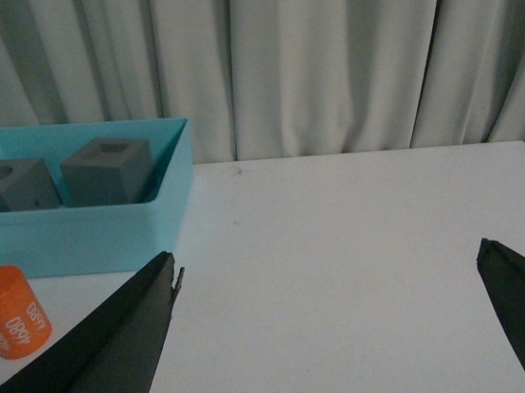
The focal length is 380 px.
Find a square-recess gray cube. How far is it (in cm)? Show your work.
Pixel: (111, 170)
Edges: (64, 174), (153, 168)
Size in pixels = √((153 - 64)² + (174 - 168)²) = 89 px
True size ≈ 12.5 cm
Depth = focal length × true size / size in pixels = 380 × 12.5 / 89 = 53.4 cm
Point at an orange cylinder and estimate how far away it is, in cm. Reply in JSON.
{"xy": [11, 317], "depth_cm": 34.3}
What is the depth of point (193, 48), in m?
0.575
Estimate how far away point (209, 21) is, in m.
0.561
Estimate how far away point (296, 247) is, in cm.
49.8
